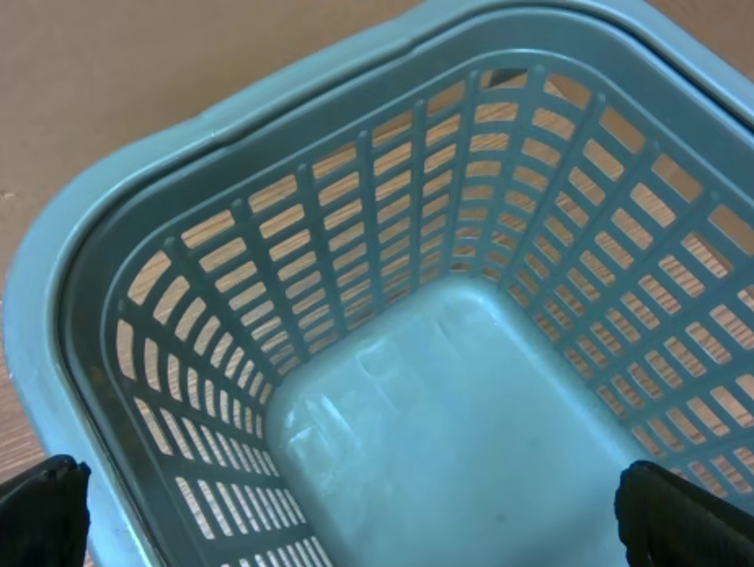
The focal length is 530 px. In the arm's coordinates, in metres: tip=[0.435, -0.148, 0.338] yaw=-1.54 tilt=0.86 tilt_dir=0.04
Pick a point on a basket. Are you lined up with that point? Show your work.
Basket: pixel (61, 311)
Where the gripper would land, going straight down: (368, 522)
Offset right in the picture ~ -0.107 m
Offset up in the picture ~ 0.061 m
Picture right, in the arm's axes = (cos(yaw), sin(yaw)) = (cos(-1.54), sin(-1.54)) = (0.031, -1.000)
Picture up, in the arm's axes = (-sin(yaw), cos(yaw)) = (1.000, 0.031)
Move = offset right * picture right + offset up * picture up = -0.107 * (0.031, -1.000) + 0.061 * (1.000, 0.031) = (0.058, 0.109) m
Target = tip + move = (0.435, -0.148) + (0.058, 0.109) = (0.493, -0.039) m
Length of the move = sqrt(0.058**2 + 0.109**2) = 0.123 m
Lined up (within 0.02 m)? 0.123 >= 0.02, so no
